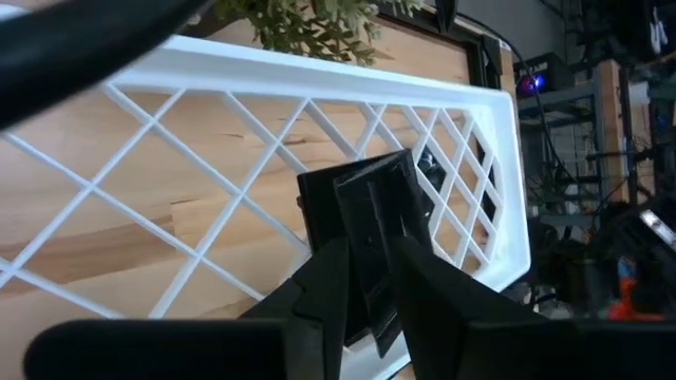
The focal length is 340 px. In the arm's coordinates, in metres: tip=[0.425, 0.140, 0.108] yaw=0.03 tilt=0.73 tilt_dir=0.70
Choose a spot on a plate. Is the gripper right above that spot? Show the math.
Plate: pixel (371, 206)
Going straight down, the gripper lands at: (217, 234)
Offset right in the picture: about 0.015 m
Offset up in the picture: about 0.016 m
Picture right, in the arm's axes = (cos(yaw), sin(yaw)) = (cos(0.03), sin(0.03)) = (1.000, 0.030)
Picture up, in the arm's axes = (-sin(yaw), cos(yaw)) = (-0.030, 1.000)
Move = offset right * picture right + offset up * picture up = 0.015 * (1.000, 0.030) + 0.016 * (-0.030, 1.000) = (0.015, 0.016) m
Target = tip + move = (0.425, 0.140) + (0.015, 0.016) = (0.440, 0.156) m
Distance to move = sqrt(0.015^2 + 0.016^2) = 0.022 m
Lined up (within 0.02 m)? 0.022 >= 0.02, so no
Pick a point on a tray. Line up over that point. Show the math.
Tray: pixel (498, 168)
Going straight down, the gripper lands at: (217, 234)
Offset right in the picture: about 0.173 m
Offset up in the picture: about 0.049 m
Picture right, in the arm's axes = (cos(yaw), sin(yaw)) = (cos(0.03), sin(0.03)) = (1.000, 0.030)
Picture up, in the arm's axes = (-sin(yaw), cos(yaw)) = (-0.030, 1.000)
Move = offset right * picture right + offset up * picture up = 0.173 * (1.000, 0.030) + 0.049 * (-0.030, 1.000) = (0.172, 0.054) m
Target = tip + move = (0.425, 0.140) + (0.172, 0.054) = (0.597, 0.194) m
Distance to move = sqrt(0.172^2 + 0.054^2) = 0.180 m
Already lined up (within 0.02 m)? 0.180 >= 0.02, so no
